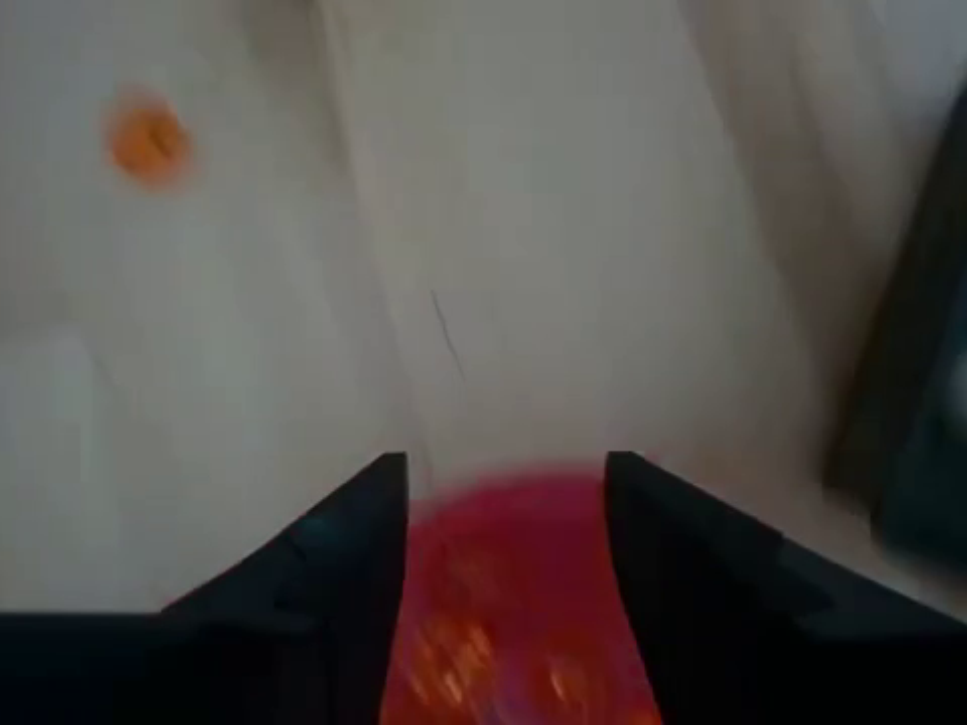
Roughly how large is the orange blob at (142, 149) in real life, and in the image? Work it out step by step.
Physical size ≈ 2.4 cm
Edge pixels: (122, 169), (177, 115)
Size in pixels = sqrt((177 - 122)^2 + (169 - 115)^2) = 77 px
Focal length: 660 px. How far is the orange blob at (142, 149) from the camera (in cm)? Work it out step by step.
Distance = focal length * physical size / size in pixels = 660 * 2.4 / 77 = 20.6 cm
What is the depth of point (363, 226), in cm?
19.6
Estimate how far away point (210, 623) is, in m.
0.04
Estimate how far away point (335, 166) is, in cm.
19.8
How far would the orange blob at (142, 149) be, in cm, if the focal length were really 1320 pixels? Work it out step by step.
Distance = focal length * physical size / size in pixels = 1320 * 2.4 / 77 = 41.1 cm
